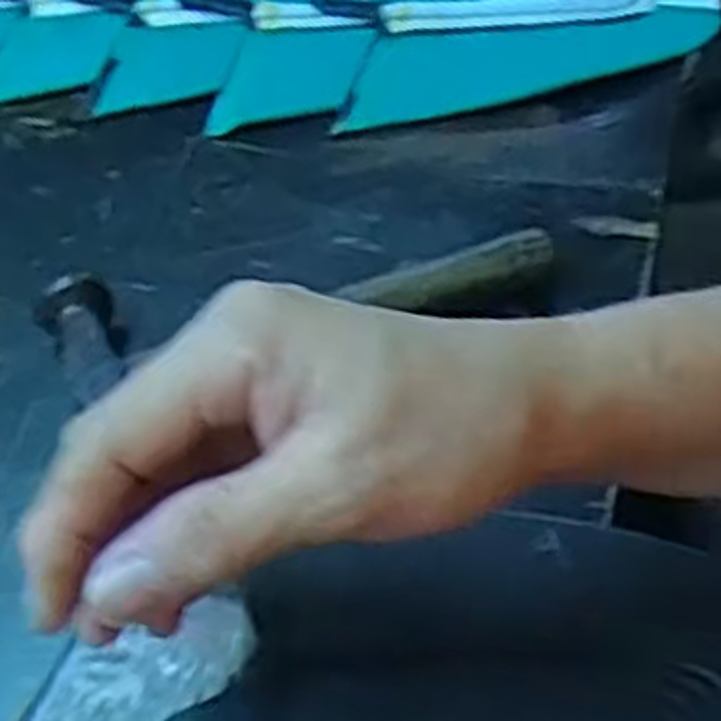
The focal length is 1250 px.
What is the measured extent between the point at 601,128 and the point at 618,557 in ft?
0.79

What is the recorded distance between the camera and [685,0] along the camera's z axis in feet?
2.01

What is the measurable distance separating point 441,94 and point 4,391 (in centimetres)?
23.9

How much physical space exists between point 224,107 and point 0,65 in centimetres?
12.1

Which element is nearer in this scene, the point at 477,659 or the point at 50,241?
the point at 477,659

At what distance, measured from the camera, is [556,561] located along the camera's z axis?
0.37 meters

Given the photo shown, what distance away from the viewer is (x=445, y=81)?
0.57 metres

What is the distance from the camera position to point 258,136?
56.1 cm

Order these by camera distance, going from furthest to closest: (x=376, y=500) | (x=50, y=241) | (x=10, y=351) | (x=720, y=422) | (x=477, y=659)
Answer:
(x=50, y=241), (x=10, y=351), (x=477, y=659), (x=720, y=422), (x=376, y=500)

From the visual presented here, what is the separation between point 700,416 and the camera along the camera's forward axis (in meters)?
0.30

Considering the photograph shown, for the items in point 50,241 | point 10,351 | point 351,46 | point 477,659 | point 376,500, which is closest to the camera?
point 376,500

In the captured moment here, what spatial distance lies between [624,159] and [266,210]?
0.15 metres

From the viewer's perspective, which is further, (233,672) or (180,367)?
(233,672)

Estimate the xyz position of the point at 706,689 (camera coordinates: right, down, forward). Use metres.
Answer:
(0.095, 0.090, 0.342)

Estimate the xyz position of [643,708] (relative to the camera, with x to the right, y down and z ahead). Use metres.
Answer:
(0.077, 0.095, 0.338)

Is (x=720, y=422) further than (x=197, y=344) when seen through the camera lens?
Yes

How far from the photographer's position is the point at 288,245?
0.51 meters

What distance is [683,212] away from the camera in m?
1.59

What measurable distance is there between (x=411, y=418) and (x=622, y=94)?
1.098 feet

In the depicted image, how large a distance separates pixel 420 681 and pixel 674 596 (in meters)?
0.08

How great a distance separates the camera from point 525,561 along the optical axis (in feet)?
1.23

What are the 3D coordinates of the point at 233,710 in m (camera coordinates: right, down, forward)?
(-0.035, 0.096, 0.342)

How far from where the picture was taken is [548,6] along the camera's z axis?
599 mm
